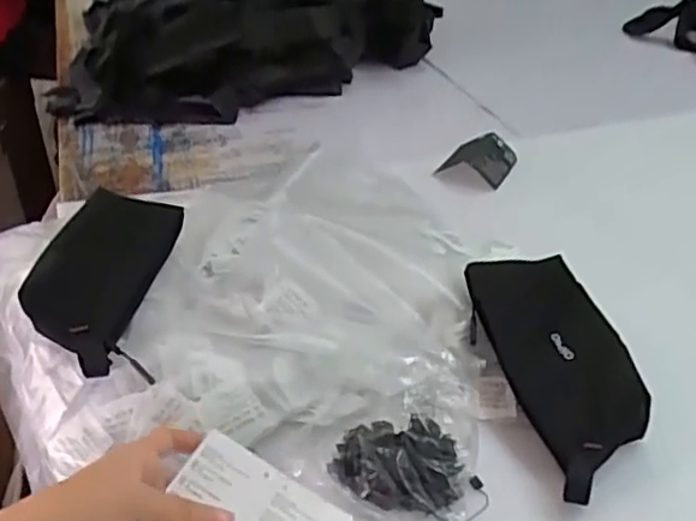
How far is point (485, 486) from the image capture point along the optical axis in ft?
1.73

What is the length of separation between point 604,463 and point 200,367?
0.30 m

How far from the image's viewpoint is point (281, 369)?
55.0 centimetres

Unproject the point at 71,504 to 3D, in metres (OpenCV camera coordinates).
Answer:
(-0.146, 0.129, 0.380)

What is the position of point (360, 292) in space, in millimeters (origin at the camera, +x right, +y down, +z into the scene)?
(10, 27, 623)

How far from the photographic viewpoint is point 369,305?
2.019 feet

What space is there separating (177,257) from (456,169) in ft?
1.37

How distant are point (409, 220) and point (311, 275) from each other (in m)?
0.18

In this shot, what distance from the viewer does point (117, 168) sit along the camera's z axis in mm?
955

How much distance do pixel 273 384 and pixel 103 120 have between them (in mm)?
698

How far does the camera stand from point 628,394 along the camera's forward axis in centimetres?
56.0

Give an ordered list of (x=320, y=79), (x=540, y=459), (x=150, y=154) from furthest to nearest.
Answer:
(x=320, y=79) > (x=150, y=154) > (x=540, y=459)

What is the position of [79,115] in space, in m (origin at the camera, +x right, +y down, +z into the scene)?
(-0.391, -0.212, 1.044)

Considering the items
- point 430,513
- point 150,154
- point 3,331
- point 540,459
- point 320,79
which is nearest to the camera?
point 430,513

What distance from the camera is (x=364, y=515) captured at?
492mm

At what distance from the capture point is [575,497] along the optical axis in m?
0.51

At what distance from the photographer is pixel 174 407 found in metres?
0.51

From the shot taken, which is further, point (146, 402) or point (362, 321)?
point (362, 321)

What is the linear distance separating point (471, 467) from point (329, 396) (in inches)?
4.86

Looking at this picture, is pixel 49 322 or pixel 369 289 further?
pixel 369 289

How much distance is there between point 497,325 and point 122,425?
1.018 feet

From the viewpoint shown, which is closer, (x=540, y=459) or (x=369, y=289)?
(x=540, y=459)

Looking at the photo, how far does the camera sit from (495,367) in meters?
0.61
